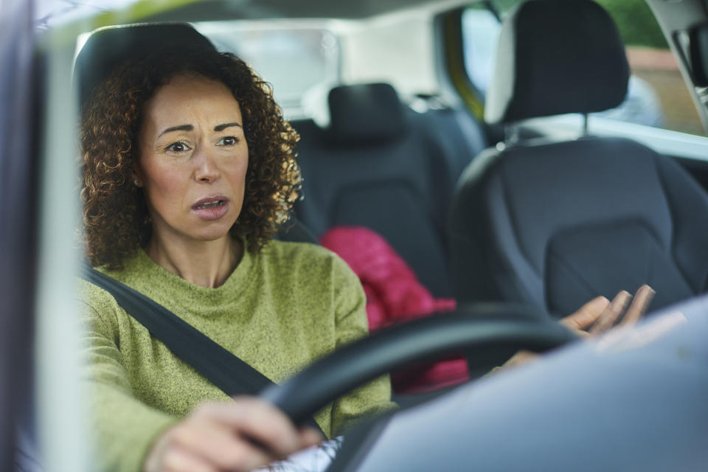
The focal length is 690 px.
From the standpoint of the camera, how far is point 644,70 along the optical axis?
5.81 ft

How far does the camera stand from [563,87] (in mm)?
1592

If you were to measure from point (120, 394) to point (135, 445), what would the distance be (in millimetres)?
109

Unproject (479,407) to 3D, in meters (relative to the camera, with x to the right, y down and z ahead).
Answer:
(0.14, 0.19, 0.77)

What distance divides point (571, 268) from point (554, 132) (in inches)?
44.0

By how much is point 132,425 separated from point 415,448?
29cm

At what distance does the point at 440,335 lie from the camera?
61 cm

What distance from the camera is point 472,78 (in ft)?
10.8

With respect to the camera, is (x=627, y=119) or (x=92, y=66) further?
(x=627, y=119)

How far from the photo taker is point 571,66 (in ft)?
5.19

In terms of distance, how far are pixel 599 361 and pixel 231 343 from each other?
53 cm

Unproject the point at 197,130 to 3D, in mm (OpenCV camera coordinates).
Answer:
(-218, -147, 951)

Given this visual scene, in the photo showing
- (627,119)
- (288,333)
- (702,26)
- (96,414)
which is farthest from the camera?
(627,119)

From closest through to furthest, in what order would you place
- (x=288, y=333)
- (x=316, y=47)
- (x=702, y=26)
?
(x=288, y=333), (x=702, y=26), (x=316, y=47)

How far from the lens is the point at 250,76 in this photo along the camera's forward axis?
1063 mm

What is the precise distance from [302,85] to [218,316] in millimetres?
1503

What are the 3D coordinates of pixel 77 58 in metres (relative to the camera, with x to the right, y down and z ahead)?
(-0.32, -0.20, 0.79)

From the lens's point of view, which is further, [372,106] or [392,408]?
[372,106]

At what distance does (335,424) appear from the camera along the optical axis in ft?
2.95

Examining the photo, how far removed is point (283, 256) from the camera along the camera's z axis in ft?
3.89

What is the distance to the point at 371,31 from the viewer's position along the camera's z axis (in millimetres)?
2939

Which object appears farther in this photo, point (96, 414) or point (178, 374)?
point (178, 374)

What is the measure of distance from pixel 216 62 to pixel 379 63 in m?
2.21
